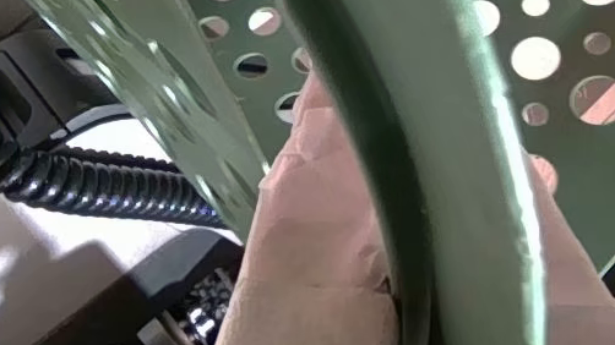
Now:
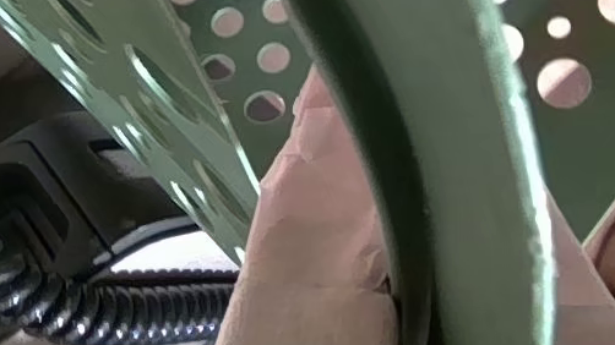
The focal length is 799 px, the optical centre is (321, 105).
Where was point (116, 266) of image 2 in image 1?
[72, 141]
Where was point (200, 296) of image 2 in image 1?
[146, 170]
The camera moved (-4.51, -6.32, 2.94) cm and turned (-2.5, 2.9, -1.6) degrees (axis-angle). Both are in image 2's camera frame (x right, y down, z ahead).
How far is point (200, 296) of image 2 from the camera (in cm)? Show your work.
Same point in image 1: (146, 170)
Lens distortion: small
Corrected for the turn = (146, 170) rotated by (2.5, -2.9, 1.6) degrees = (102, 130)
Shift in y = 130 - 296 = -166 px
Pixels from centre = 130 - 105 = 25 px
Depth = (focal length * move down - pixels from centre * move ahead) / shift = (799 * (-6.32) - 25 * 2.94) / (-166) = (-5049.68 - 73.5) / (-166) = -5123.18 / (-166) = 30.9 cm
